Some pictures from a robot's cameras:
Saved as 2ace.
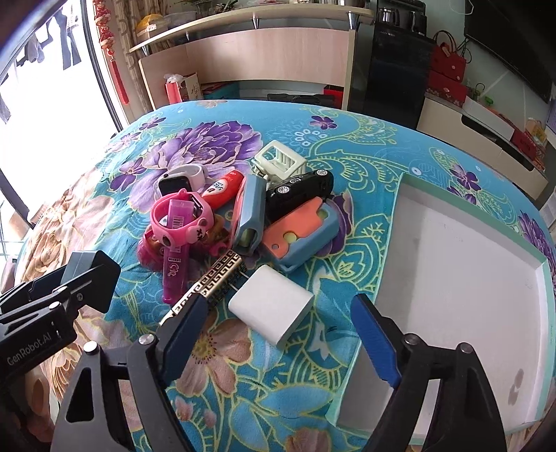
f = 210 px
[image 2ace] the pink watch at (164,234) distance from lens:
13.3 cm
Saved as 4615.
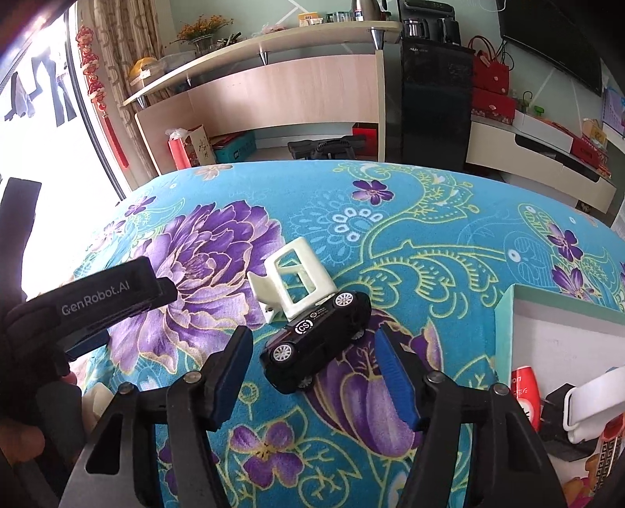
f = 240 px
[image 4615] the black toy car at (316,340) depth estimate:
12.1 cm
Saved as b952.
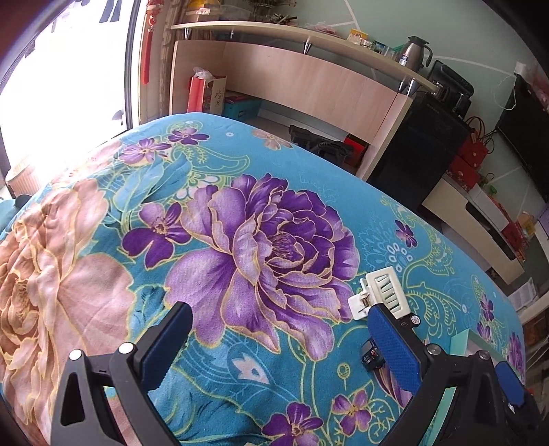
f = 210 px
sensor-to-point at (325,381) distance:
13.5 cm
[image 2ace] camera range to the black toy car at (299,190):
18.5 cm
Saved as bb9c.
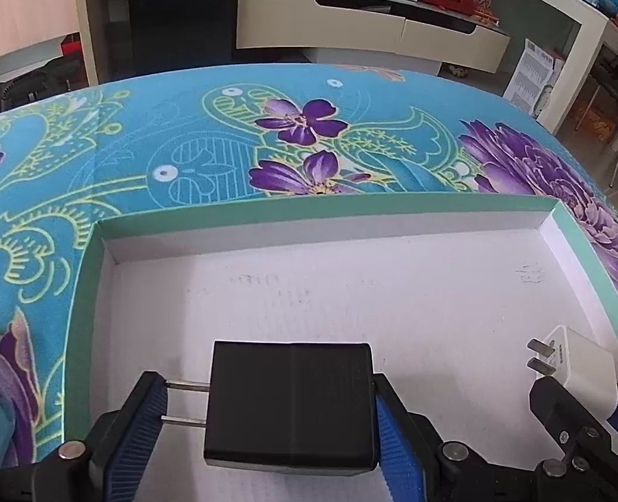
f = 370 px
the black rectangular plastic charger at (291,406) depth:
10.0 cm
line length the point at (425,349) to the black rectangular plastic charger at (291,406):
8.7 cm
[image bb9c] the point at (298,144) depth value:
24.1 cm
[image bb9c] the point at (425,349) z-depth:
16.2 cm
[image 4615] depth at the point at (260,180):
29.0 cm
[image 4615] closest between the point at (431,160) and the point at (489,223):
The point at (489,223)
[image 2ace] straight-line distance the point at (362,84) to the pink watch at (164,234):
150.4 cm
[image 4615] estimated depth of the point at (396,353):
9.2 cm
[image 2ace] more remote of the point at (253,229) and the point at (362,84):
The point at (362,84)
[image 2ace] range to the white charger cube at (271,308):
12.7 cm
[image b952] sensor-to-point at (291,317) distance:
16.5 cm
